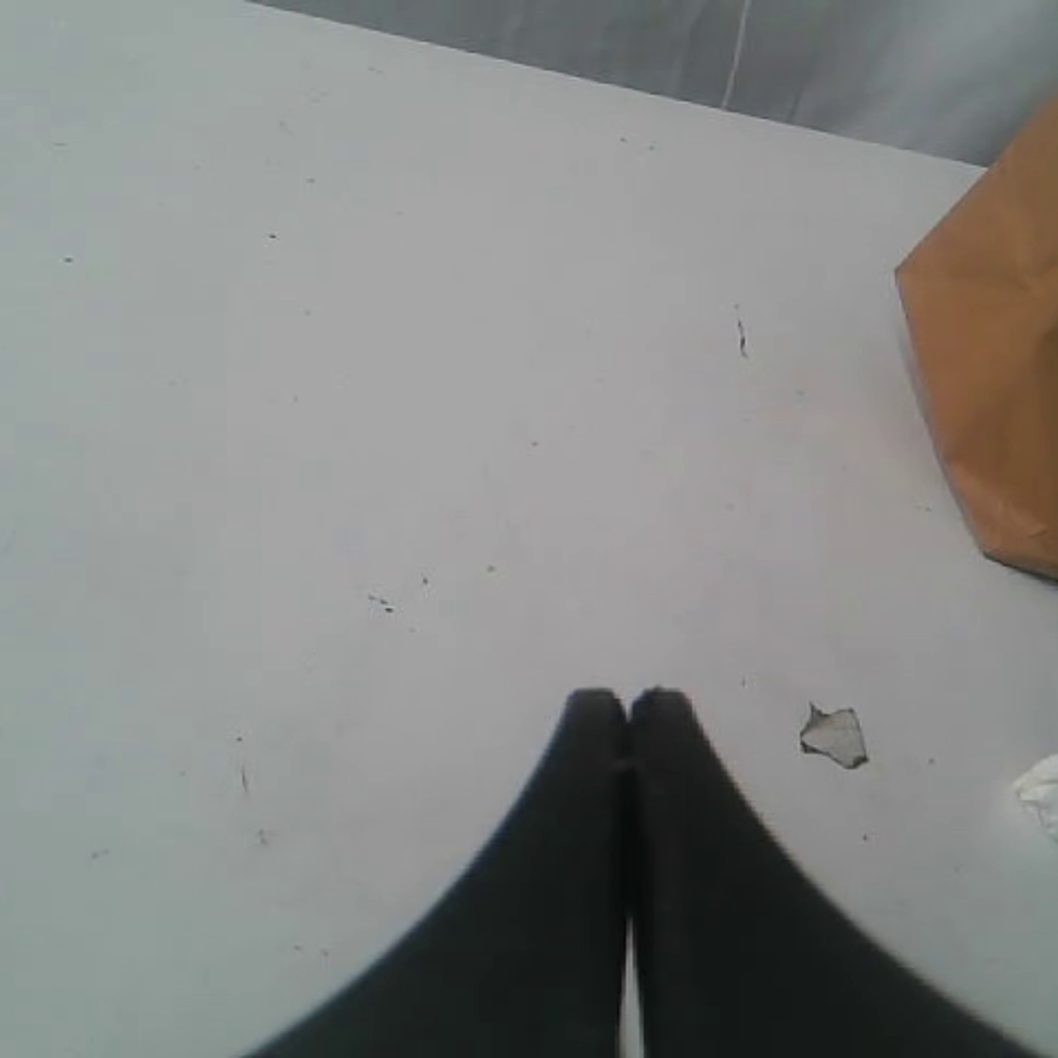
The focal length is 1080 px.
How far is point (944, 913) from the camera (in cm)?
28.2
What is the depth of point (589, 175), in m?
0.584
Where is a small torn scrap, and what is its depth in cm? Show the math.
Position in the image: (836, 737)
Opposite edges: (801, 735), (862, 739)
Size in the image = √((862 − 801)² + (739 − 735)²) = 61 px
Physical size ≈ 1.9 cm
Depth = focal length × physical size ÷ size in the image = 1080 × 1.9 ÷ 61 = 33.6 cm
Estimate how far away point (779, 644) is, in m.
0.342
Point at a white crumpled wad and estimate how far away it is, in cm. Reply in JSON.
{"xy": [1056, 801], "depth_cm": 30.5}
